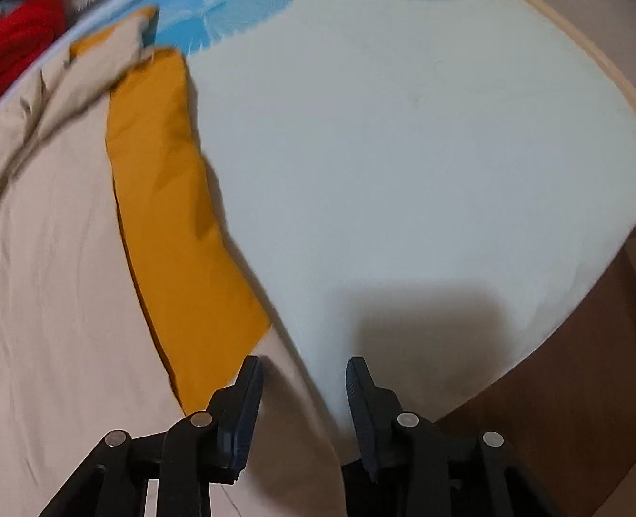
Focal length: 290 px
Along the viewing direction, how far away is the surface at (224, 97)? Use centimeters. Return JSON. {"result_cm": 21.8}
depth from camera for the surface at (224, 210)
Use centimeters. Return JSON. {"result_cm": 18.0}
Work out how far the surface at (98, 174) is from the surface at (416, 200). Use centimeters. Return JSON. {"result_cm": 25.0}
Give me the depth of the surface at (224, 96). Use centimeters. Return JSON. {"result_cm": 21.8}
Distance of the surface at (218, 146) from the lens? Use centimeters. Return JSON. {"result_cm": 20.0}
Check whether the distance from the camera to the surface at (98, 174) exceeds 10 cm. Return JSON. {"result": true}
